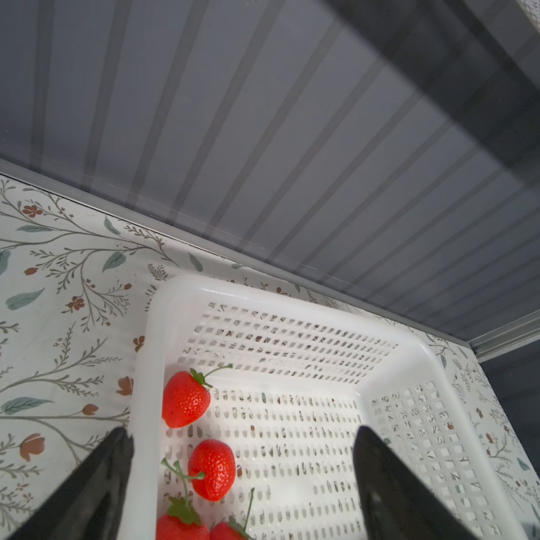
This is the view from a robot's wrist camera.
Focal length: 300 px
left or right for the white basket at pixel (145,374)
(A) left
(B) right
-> (A) left
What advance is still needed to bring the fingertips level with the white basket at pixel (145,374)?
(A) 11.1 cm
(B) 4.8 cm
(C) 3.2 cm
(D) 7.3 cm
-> (D) 7.3 cm
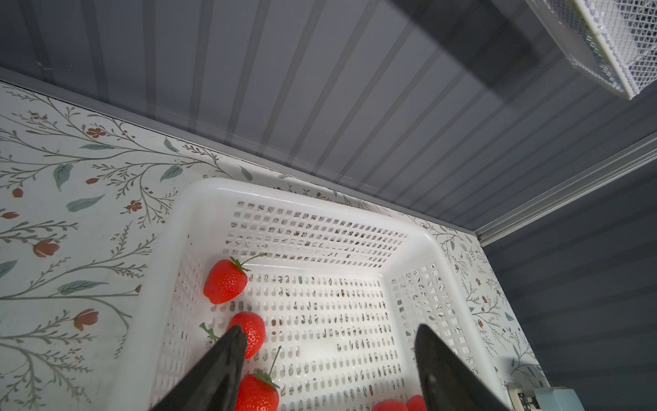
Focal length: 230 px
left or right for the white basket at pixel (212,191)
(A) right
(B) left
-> (B) left
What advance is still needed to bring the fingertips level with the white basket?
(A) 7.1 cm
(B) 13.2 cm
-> (B) 13.2 cm
